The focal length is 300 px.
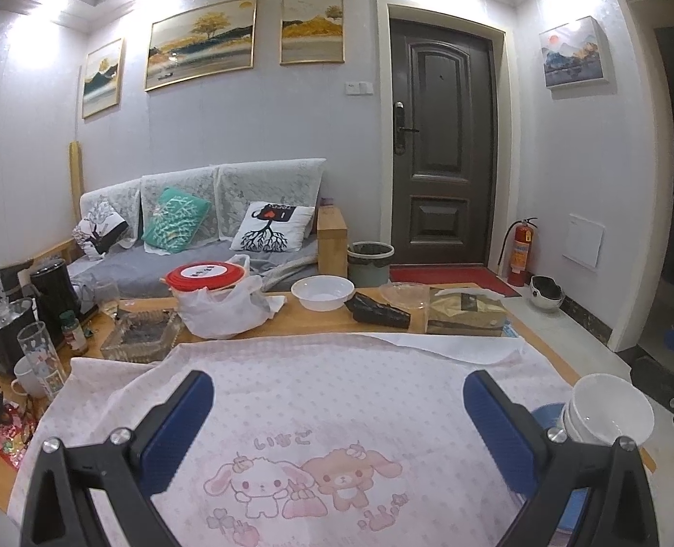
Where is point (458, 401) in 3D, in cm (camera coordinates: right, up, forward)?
(17.3, -18.0, 36.6)

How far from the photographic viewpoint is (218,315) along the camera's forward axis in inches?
19.48

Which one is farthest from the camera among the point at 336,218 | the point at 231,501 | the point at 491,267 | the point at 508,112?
the point at 491,267

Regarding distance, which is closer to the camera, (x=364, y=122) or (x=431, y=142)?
(x=364, y=122)

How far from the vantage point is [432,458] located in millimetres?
282

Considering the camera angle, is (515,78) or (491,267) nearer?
(515,78)

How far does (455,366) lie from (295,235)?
46.19 inches

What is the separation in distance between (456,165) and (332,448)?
7.067 feet

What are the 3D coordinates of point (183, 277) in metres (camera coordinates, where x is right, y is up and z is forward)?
(-0.303, -0.005, 0.529)

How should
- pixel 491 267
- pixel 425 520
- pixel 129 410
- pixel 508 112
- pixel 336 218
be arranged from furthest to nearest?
pixel 491 267 → pixel 508 112 → pixel 336 218 → pixel 129 410 → pixel 425 520

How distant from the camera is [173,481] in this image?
0.778 feet

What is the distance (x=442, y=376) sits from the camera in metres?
0.415

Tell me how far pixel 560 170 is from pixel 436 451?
1.957 m

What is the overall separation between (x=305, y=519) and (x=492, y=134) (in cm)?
247.7

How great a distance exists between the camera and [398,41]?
1.618 meters

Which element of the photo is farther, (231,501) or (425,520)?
(231,501)

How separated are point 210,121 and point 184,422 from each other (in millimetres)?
1957

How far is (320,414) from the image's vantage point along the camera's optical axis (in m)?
0.362

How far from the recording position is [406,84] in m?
1.749

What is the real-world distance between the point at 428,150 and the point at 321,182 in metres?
0.839

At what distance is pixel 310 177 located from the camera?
163.5 centimetres

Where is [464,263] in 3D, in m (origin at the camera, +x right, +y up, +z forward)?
(1.039, 0.091, 2.254)

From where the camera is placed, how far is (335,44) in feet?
4.747
